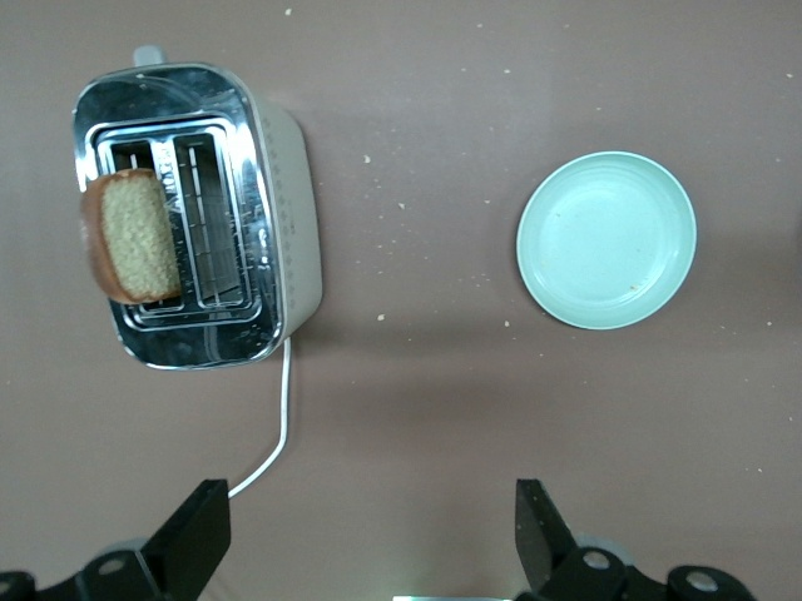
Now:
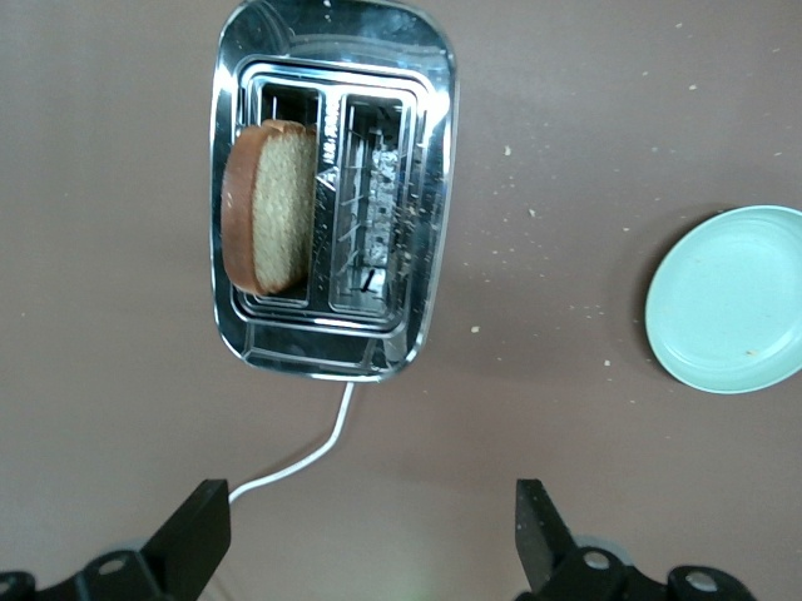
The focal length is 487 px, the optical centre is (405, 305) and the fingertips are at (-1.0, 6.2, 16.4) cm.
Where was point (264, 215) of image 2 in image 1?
[120, 240]
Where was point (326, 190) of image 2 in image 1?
[174, 214]
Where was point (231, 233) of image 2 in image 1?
[92, 256]
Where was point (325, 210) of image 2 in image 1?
[178, 230]
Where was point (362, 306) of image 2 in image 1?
[226, 300]
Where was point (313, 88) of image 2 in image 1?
[146, 140]
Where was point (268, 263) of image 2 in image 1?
[136, 277]
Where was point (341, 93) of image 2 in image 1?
[166, 139]
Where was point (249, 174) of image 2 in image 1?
[95, 210]
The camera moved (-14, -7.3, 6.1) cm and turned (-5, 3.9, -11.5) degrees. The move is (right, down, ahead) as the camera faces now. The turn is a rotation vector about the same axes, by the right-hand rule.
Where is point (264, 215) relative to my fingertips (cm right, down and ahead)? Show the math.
Same point in image 1: (120, 240)
Lens distortion: small
Without the rotation = (120, 240) rotated by (5, -3.9, 11.5) degrees = (92, 129)
Shift in x = 92 - 264 = -172 px
Pixels from centre = 92 - 405 = -313 px
Depth = (focal length * move right - pixels from centre * move ahead) / shift = (487 * (-14) - (-313) * 6.1) / (-172) = (-6818 - (-1909.3)) / (-172) = -4908.7 / (-172) = 28.5 cm
Right of the camera = (x - centre x) * depth / focal length = (264 - 405) * 28.5 / 487 = -8.3 cm
Down from the camera = (y - centre y) * depth / focal length = (215 - 305) * 28.5 / 487 = -5.3 cm
From the fingertips = (right, down, depth) - fingertips = (-8.3, -5.3, 28.5) - (-1.0, 6.2, 16.4) = (-7.3, -11.5, 12.1) cm
Between the fingers? no
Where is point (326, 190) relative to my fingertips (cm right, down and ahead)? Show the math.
Same point in image 1: (174, 214)
Lens distortion: small
Without the rotation = (174, 214) rotated by (5, -3.9, 11.5) degrees = (155, 115)
Shift in x = 155 - 326 = -171 px
Pixels from centre = 155 - 405 = -250 px
Depth = (focal length * move right - pixels from centre * move ahead) / shift = (487 * (-14) - (-250) * 6.1) / (-171) = (-6818 - (-1525)) / (-171) = -5293 / (-171) = 31.0 cm
Right of the camera = (x - centre x) * depth / focal length = (326 - 405) * 31.0 / 487 = -5.0 cm
Down from the camera = (y - centre y) * depth / focal length = (190 - 305) * 31.0 / 487 = -7.3 cm
From the fingertips = (right, down, depth) - fingertips = (-5.0, -7.3, 31.0) - (-1.0, 6.2, 16.4) = (-4.0, -13.5, 14.6) cm
Between the fingers? no
